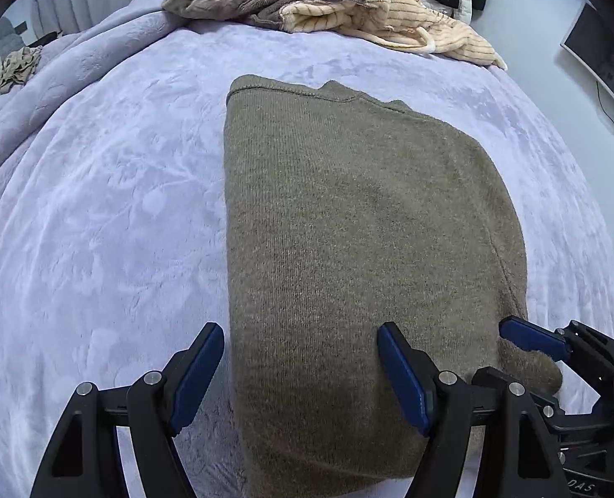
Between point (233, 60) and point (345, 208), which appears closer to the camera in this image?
point (345, 208)

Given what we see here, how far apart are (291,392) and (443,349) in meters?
0.081

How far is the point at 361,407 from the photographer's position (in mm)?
97

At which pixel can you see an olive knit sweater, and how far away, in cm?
[355, 232], 13.1 cm

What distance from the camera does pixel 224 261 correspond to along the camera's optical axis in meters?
0.152

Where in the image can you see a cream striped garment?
[402, 20]

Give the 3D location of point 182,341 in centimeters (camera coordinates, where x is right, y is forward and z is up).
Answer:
(-7.1, 12.8, -5.2)

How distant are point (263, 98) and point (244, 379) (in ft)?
0.589

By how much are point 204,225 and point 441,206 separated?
15.7 cm

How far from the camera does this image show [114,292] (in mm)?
134

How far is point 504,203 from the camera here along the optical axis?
15.8 cm

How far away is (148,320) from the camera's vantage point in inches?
5.11

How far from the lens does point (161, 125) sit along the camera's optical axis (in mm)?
189

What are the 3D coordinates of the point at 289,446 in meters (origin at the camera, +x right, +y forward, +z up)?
(-0.007, 0.085, -0.083)

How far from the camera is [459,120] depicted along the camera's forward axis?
25.6cm

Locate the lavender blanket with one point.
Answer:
(98,232)

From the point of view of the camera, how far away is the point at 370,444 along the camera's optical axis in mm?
90

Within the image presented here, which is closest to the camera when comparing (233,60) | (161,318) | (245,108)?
(161,318)

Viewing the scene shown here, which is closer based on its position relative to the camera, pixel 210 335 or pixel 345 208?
pixel 210 335

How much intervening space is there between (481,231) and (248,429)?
181 mm
